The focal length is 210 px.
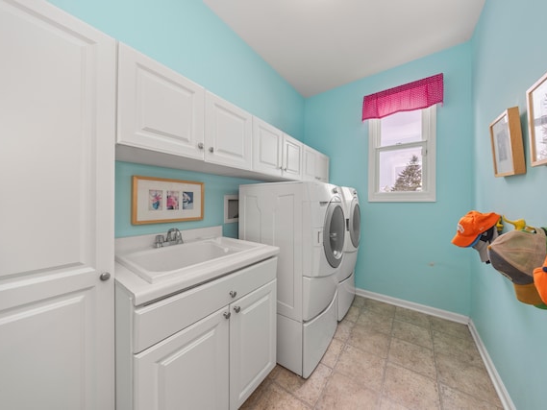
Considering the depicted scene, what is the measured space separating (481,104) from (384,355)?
2.32 metres

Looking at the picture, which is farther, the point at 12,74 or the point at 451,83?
the point at 451,83

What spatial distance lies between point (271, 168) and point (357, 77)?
1.96 meters

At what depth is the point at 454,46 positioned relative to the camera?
230cm

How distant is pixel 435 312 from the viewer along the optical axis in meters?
2.41

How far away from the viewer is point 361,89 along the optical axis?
110 inches

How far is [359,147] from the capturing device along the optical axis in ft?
9.23

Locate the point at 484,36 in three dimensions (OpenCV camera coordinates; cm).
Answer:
(175, -141, 182)

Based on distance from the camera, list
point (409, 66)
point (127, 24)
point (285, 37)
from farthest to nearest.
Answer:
point (409, 66) > point (285, 37) > point (127, 24)

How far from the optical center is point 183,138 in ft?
3.69

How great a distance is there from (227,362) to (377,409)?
100 cm

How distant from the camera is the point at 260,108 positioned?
238cm

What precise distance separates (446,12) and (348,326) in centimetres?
302

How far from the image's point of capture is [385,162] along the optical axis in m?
2.70

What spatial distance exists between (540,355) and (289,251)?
4.25ft

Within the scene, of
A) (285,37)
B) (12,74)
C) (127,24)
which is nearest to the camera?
(12,74)

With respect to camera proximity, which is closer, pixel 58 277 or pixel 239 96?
pixel 58 277

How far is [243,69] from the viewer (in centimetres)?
215

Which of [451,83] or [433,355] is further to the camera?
[451,83]

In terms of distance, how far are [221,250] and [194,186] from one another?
564 millimetres

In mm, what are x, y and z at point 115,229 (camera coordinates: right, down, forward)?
(-980, 147, 1239)

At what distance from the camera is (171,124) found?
107 cm

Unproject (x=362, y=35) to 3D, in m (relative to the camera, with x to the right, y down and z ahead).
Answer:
(0.87, -1.68, 2.09)
